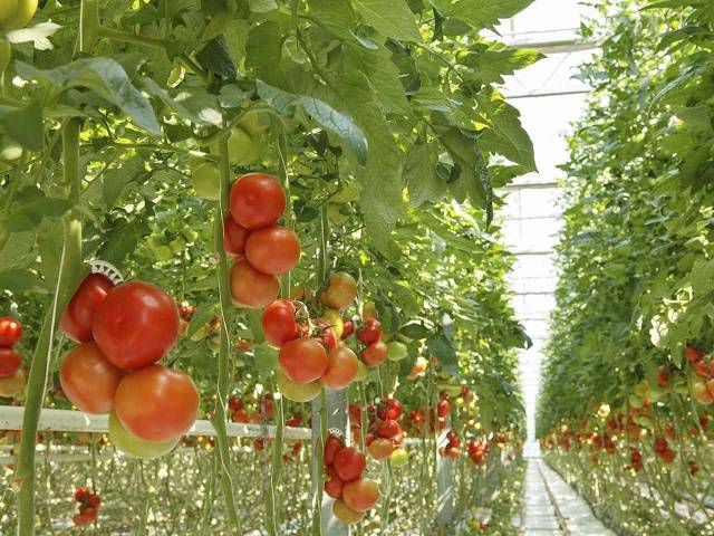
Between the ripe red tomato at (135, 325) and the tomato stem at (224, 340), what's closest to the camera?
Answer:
The ripe red tomato.
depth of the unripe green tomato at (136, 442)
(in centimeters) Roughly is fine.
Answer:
Approx. 103 cm.
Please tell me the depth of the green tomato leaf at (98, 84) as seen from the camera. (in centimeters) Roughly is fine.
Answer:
Approx. 88 cm.
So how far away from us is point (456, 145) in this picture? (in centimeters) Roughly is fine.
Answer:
Approx. 138 cm.
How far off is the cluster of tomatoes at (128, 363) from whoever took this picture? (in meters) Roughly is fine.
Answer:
Approx. 0.99 m.
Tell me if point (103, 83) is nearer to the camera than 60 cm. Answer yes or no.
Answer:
No.
